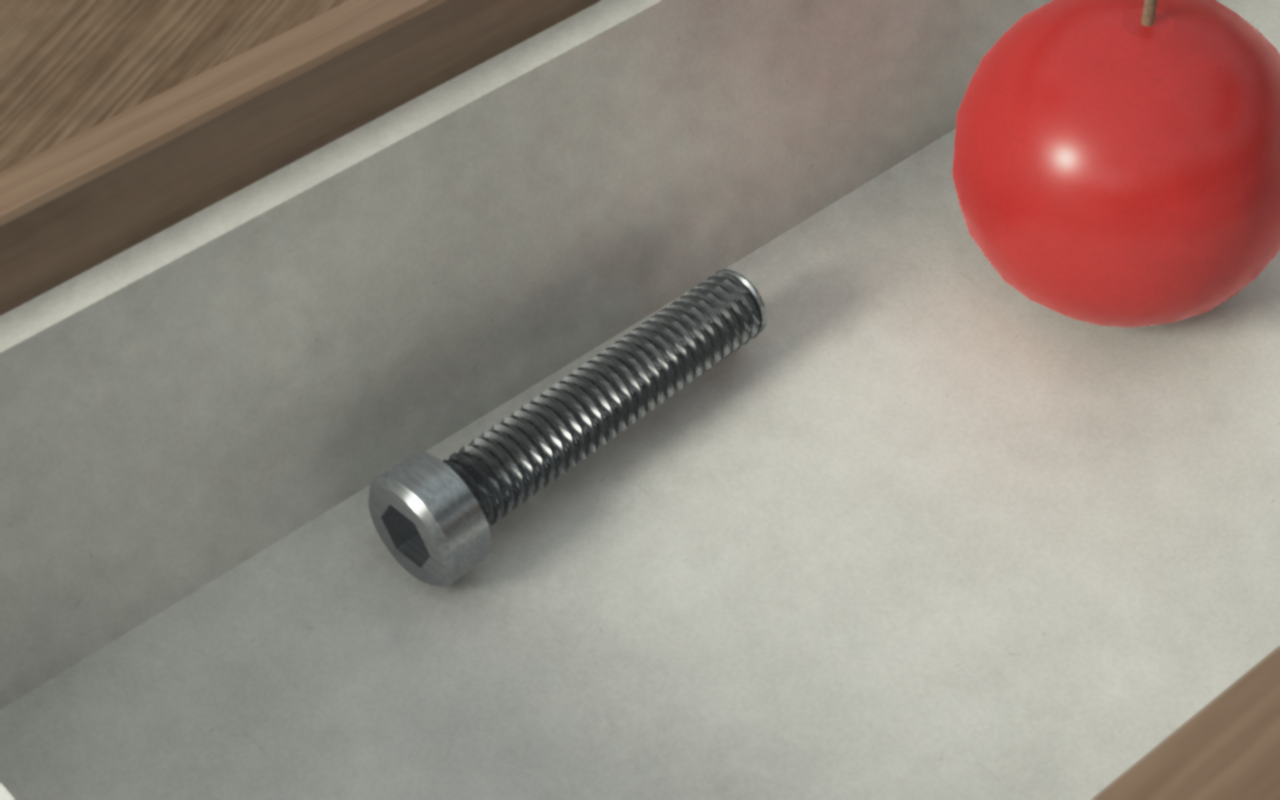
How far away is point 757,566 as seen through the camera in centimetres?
47.3

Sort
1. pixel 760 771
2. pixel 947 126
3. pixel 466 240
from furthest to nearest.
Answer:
pixel 947 126
pixel 466 240
pixel 760 771

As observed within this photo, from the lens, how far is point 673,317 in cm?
49.8

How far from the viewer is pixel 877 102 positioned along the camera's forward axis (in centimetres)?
54.1

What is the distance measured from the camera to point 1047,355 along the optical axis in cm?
51.3

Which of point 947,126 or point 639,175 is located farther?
point 947,126

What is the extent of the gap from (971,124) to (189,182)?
6.40 inches

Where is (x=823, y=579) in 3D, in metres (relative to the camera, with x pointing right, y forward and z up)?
(0.035, 0.470, -0.034)

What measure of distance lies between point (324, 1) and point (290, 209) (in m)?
2.544

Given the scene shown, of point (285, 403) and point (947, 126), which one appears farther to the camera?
point (947, 126)

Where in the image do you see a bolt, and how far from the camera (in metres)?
(555, 431), 0.475 metres

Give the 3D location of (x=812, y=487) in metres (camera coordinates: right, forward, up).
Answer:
(0.034, 0.488, -0.017)

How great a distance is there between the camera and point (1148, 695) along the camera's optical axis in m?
0.448

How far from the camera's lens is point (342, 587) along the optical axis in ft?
1.548

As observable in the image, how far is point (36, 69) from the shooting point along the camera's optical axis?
2838mm

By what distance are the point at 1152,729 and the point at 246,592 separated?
0.172 metres

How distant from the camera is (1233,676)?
45.0 cm

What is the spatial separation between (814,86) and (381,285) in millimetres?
114
